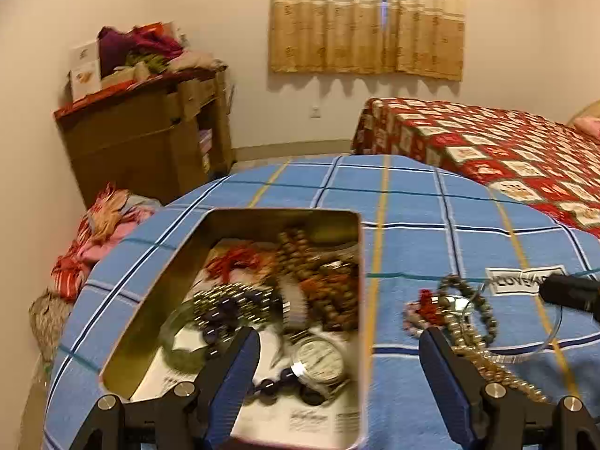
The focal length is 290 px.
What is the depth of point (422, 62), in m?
1.74
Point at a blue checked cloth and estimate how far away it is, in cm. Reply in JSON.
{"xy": [440, 222], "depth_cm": 30.9}
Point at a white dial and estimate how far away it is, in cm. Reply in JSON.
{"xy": [320, 359], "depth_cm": 16.7}
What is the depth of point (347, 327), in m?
0.20
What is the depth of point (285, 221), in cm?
26.1
